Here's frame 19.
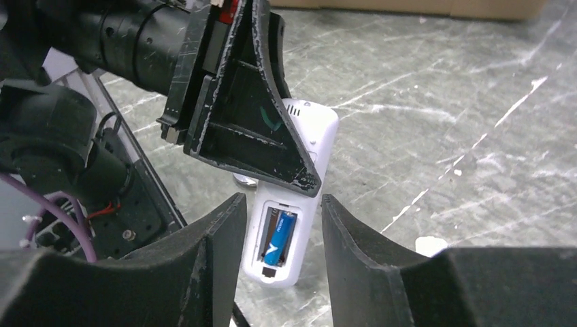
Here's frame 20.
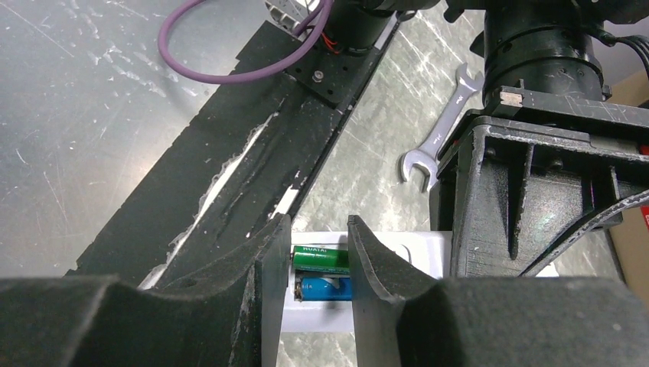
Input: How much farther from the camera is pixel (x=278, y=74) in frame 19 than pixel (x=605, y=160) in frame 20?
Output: 6.4cm.
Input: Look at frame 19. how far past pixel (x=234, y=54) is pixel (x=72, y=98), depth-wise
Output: 10.9cm.
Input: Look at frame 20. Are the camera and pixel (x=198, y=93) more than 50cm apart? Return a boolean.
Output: False
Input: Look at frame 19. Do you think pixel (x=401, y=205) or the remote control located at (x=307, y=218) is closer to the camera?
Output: The remote control located at (x=307, y=218).
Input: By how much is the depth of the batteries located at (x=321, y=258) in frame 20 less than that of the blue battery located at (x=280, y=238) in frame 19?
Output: 6.5cm.
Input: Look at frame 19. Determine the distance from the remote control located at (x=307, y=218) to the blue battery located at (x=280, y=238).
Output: 2.4cm.
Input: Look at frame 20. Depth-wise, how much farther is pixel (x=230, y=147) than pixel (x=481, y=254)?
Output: 16.5cm.
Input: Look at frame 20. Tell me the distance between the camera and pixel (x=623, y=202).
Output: 13.5cm.
